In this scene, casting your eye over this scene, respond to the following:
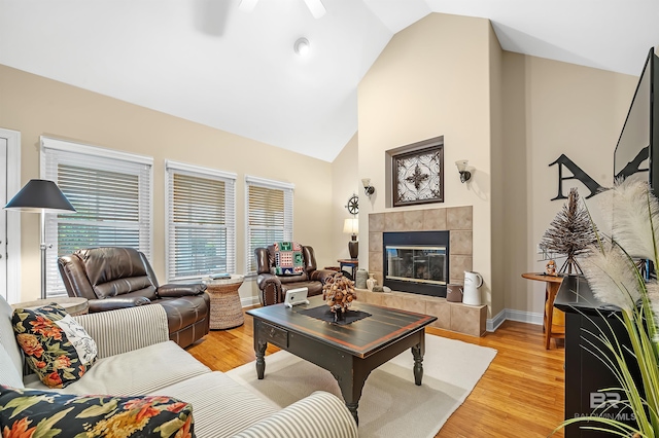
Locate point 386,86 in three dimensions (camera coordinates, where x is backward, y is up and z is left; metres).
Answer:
(-4.43, 2.02, -0.87)

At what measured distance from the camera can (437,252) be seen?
12.6ft

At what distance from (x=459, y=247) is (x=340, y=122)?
307 cm

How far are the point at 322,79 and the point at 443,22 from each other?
5.81 ft

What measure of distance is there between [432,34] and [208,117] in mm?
3312

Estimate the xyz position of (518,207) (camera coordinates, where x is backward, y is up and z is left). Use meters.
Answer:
(-3.79, 0.16, -2.48)

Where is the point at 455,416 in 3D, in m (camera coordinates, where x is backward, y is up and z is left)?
(-1.83, -1.26, -0.80)

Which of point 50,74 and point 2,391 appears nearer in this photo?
point 2,391

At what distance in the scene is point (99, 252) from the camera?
9.75 feet

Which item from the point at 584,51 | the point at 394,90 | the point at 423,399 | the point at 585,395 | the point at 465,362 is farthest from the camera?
the point at 394,90

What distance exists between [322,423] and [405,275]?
349 cm

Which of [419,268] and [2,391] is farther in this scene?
[419,268]

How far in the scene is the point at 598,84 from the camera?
3.29 metres

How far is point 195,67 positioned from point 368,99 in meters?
2.52

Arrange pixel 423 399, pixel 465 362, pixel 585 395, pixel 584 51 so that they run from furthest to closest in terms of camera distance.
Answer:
1. pixel 584 51
2. pixel 465 362
3. pixel 423 399
4. pixel 585 395

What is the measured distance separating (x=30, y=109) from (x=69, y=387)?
10.0 feet

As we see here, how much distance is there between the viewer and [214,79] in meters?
3.75

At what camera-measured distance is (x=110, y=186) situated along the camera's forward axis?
345 centimetres

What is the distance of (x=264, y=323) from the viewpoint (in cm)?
225

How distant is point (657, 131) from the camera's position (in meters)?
1.15

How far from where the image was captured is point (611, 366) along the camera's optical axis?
1090 millimetres

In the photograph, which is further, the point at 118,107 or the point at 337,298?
the point at 118,107

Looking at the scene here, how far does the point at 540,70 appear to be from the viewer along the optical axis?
367cm
